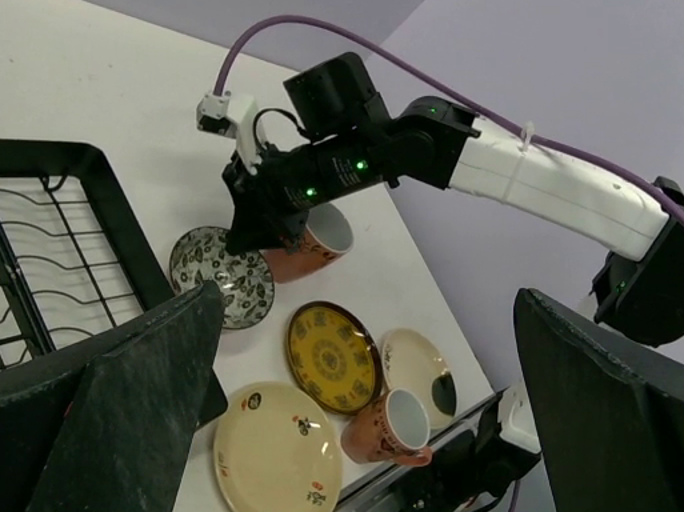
Q1. Does the width of the mug at (x=387, y=431) exceed 5.6 centimeters? True or false?
A1. True.

Q2. What is the Euclidean distance between the mug at (x=387, y=431) and the yellow plate at (x=334, y=358)?
A2. Around 14.2 centimeters.

Q3. Find the distance between the yellow plate at (x=334, y=358) and the camera.
A3. Around 66.1 centimeters.

Q4. Of the dish rack and the cream plate at (x=278, y=456), which sits deeper in the scene?
A4. The cream plate.

